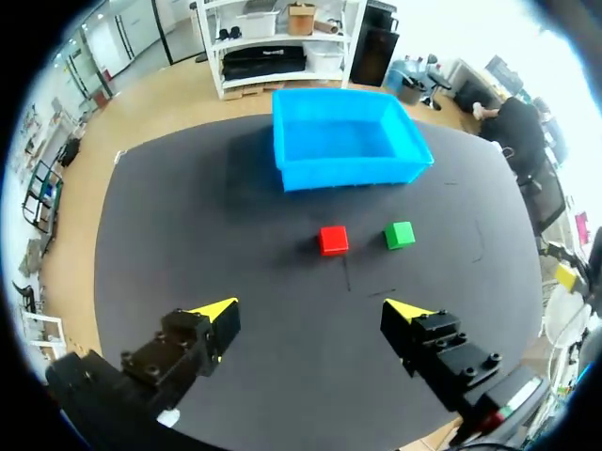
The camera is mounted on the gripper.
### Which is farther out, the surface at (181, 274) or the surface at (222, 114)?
the surface at (222, 114)

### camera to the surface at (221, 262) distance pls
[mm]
247 millimeters

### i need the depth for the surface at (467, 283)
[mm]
258 millimeters

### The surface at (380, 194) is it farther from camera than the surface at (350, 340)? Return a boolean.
true

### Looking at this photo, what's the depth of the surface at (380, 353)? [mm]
220 millimeters

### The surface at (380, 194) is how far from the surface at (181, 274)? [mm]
325 millimeters

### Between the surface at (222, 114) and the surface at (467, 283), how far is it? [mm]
1732 millimeters

